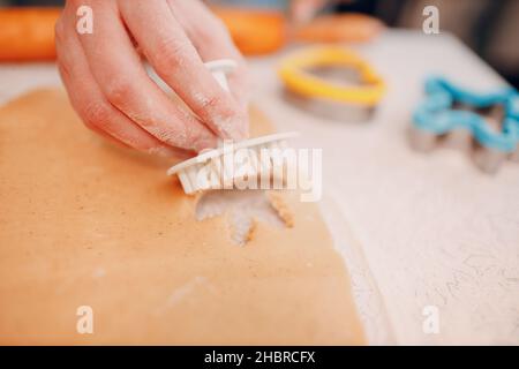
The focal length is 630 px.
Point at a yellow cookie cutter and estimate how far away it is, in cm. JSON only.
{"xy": [326, 88], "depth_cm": 41.1}
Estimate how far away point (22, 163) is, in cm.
33.4
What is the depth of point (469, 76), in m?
0.50
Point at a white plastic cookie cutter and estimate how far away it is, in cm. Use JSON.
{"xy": [217, 158], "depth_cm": 30.1}
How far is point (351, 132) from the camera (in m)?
0.41
